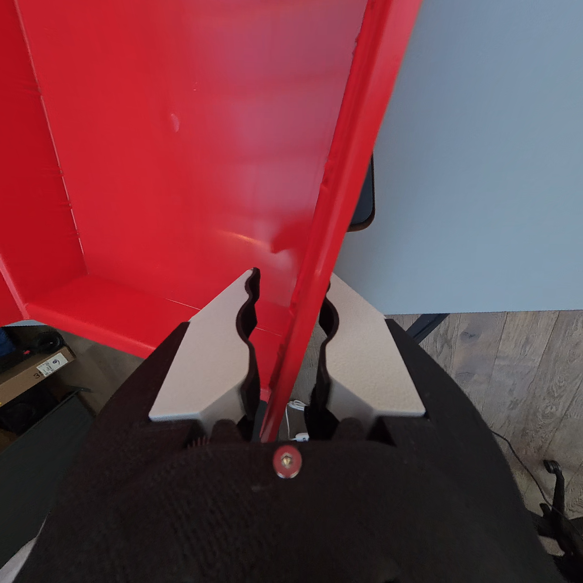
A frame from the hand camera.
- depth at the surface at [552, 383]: 110.4 centimetres
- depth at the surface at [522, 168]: 11.8 centimetres
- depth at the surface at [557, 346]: 101.9 centimetres
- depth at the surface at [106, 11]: 12.5 centimetres
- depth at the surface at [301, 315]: 8.9 centimetres
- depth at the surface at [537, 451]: 131.5 centimetres
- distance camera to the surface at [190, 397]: 6.7 centimetres
